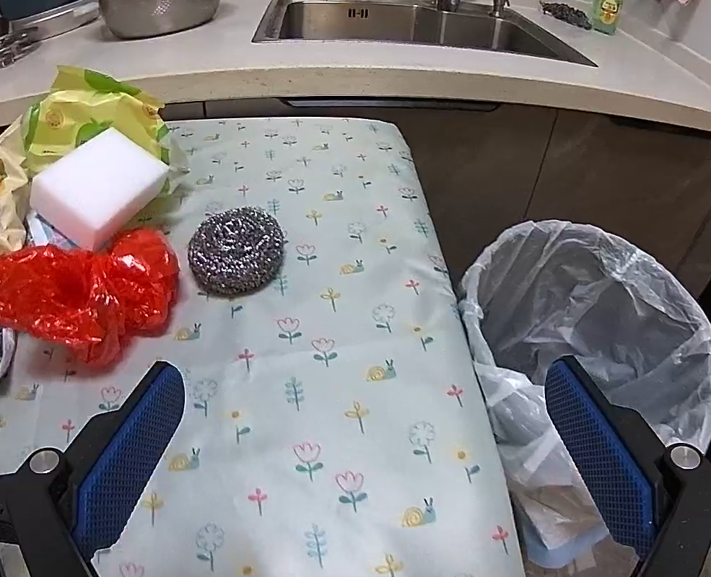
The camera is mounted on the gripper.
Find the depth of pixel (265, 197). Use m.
0.412
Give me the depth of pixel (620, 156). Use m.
0.642
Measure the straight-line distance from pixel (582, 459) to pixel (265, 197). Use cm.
37.2
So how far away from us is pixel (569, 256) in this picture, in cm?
40.9
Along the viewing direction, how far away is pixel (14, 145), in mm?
258
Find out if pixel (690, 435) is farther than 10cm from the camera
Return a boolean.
True
